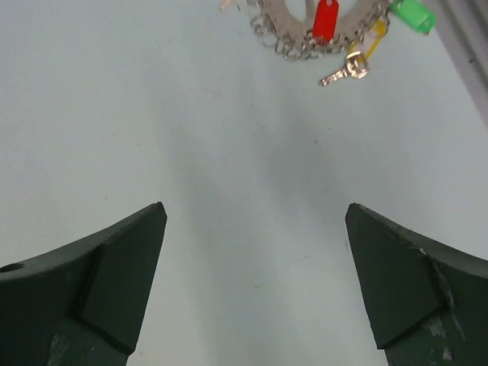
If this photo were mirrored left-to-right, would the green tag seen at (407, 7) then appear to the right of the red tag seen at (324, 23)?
no
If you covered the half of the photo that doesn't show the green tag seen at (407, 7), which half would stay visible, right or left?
right
